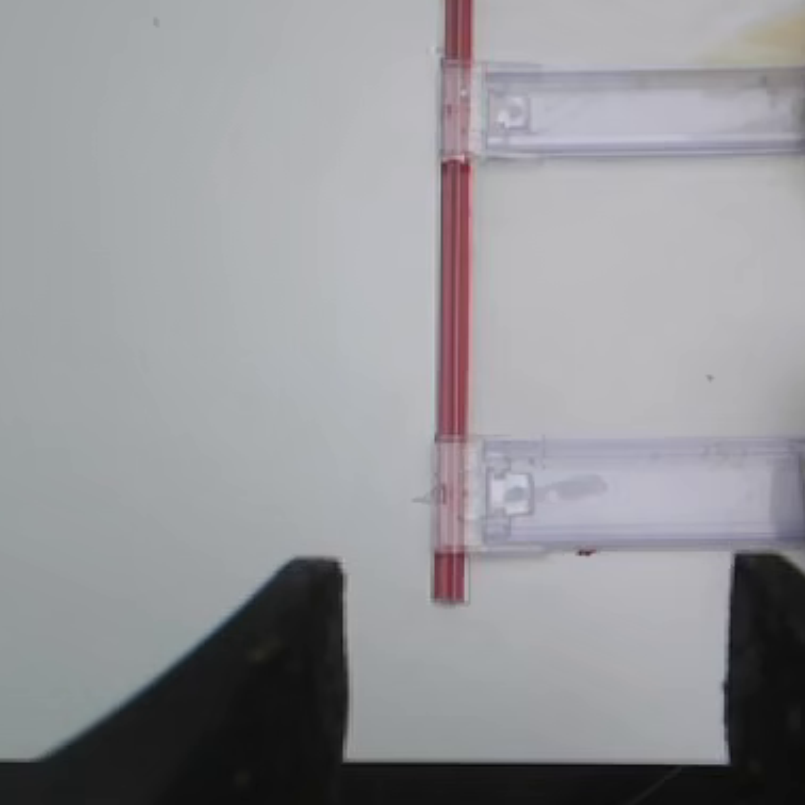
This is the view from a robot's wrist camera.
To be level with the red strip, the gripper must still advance 9.8 in.
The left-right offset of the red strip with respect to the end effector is 1.0 in to the left.
